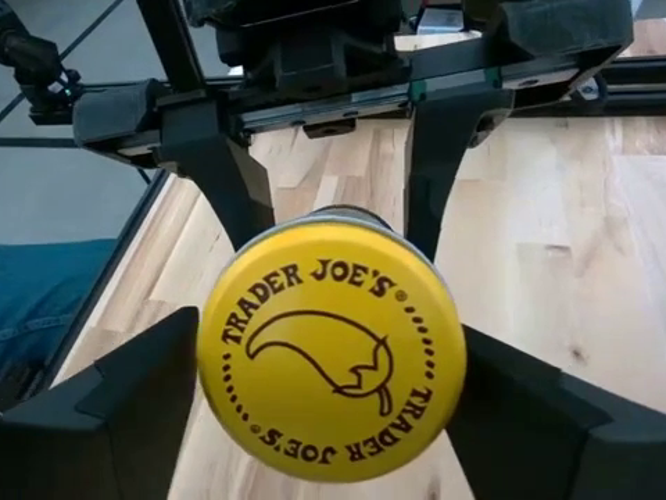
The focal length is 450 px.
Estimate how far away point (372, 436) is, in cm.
7.9
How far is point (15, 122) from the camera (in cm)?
238.9
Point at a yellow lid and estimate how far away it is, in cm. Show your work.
Location: (332, 363)
Edges: (226, 266), (437, 435)
Span in the image = sqrt((437 - 226)^2 + (435 - 266)^2) = 270 px
True span: about 4.8 cm
Depth = focal length * true span / span in the image = 450 * 4.8 / 270 = 8.0 cm
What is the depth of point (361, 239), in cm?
7.4
